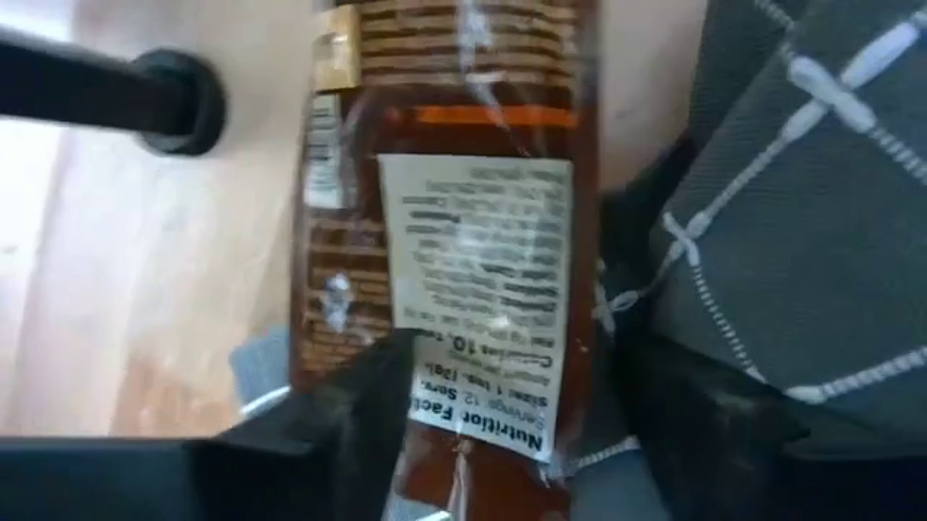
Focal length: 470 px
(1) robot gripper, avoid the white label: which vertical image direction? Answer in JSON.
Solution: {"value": "down"}
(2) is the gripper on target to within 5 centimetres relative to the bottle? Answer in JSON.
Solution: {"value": true}
